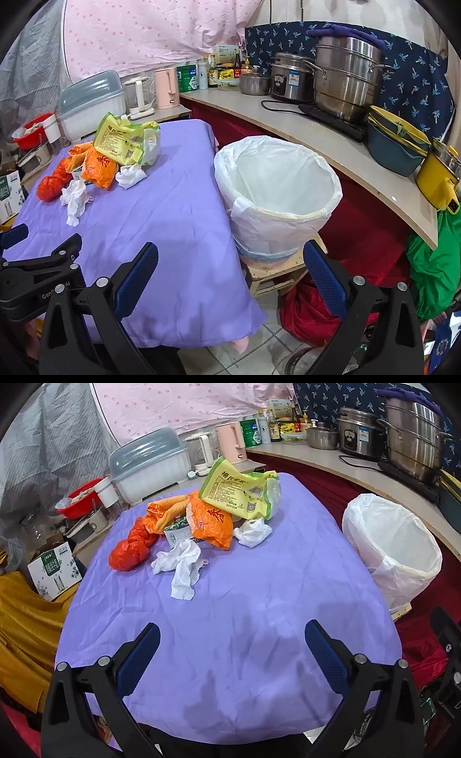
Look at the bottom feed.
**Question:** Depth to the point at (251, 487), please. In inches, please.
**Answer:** 12 in.

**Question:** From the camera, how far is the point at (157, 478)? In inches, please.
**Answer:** 28 in.

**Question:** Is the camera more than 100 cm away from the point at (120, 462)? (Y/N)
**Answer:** N.

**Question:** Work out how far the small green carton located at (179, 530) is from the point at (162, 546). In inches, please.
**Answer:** 3 in.

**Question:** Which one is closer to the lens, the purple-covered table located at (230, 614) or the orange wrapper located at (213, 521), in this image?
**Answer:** The purple-covered table.

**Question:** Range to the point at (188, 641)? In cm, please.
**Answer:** 23 cm.

